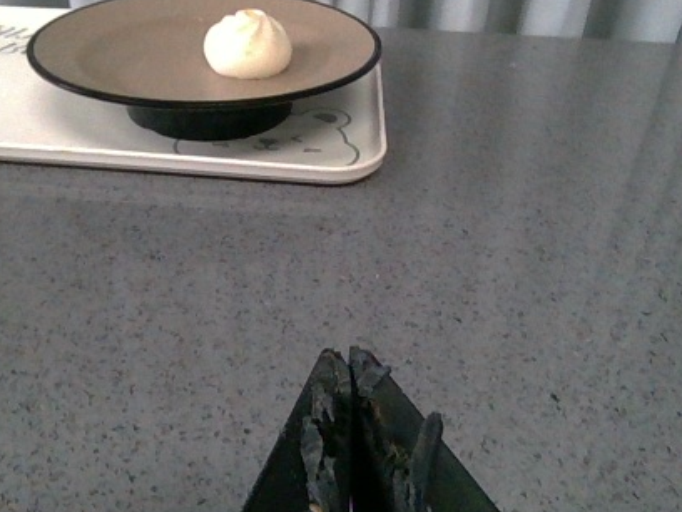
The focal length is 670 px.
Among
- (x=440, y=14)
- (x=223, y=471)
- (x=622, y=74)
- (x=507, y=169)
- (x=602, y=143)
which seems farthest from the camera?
(x=440, y=14)

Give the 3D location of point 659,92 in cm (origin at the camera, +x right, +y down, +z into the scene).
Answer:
(25.1, -13.0, 54.4)

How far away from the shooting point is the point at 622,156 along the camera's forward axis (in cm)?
43.7

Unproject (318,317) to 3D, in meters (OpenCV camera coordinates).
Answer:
(-0.010, 0.026, 0.285)

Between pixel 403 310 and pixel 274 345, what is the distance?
2.36 inches

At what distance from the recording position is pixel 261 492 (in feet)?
0.23

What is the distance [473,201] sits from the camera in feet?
1.23

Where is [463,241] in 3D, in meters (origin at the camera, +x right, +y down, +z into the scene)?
(0.061, -0.008, 0.342)

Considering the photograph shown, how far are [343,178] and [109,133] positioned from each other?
156 mm

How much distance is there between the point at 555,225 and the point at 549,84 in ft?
0.74

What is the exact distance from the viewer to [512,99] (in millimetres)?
511

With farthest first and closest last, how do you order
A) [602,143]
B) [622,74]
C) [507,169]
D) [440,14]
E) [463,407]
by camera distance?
[440,14] > [622,74] > [602,143] > [507,169] > [463,407]

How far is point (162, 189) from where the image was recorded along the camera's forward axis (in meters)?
0.36

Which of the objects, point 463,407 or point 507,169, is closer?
point 463,407

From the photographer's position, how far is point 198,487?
0.696ft

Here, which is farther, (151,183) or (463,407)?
(151,183)

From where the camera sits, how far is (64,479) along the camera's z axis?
0.21 metres

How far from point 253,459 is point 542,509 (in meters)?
0.09

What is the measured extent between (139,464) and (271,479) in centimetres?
16.2

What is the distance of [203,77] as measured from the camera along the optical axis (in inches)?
17.16

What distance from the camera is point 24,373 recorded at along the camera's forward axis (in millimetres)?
243

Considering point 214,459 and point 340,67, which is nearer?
point 214,459

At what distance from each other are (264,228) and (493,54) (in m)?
0.36
